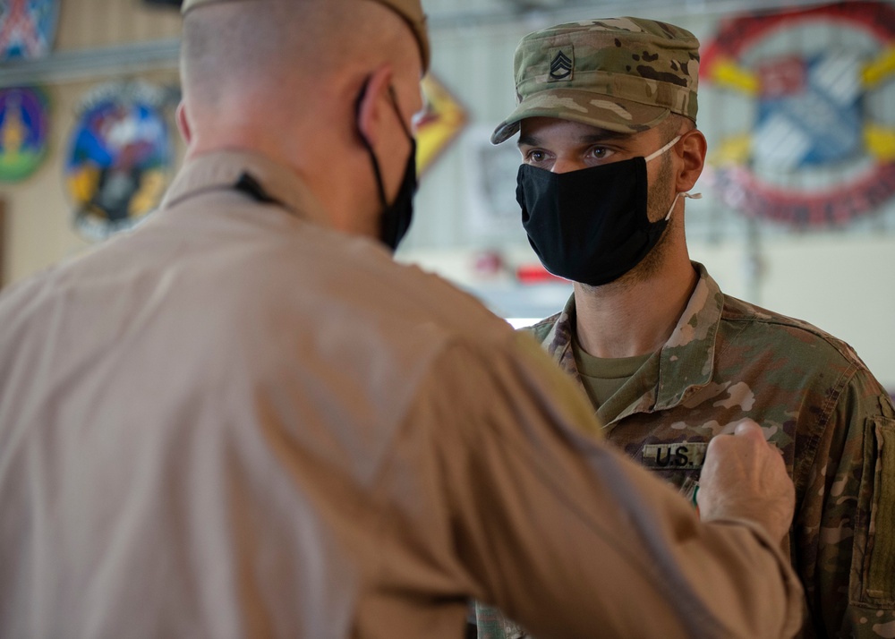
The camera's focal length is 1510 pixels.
Does the camera see the uniform collar at column 670, row 361 at a greater distance than the black face mask on tan-shirted man at column 405, row 192?
A. Yes B. No
A.
What's the extra depth of the white mask ear loop at column 678, row 194 beyond the khaki shirt collar at column 230, row 175?
A. 56 cm B. 97 cm
A.
Given the surface at column 472, row 412 and the surface at column 621, row 242, return the one closer to the camera.
A. the surface at column 621, row 242 B. the surface at column 472, row 412
B.
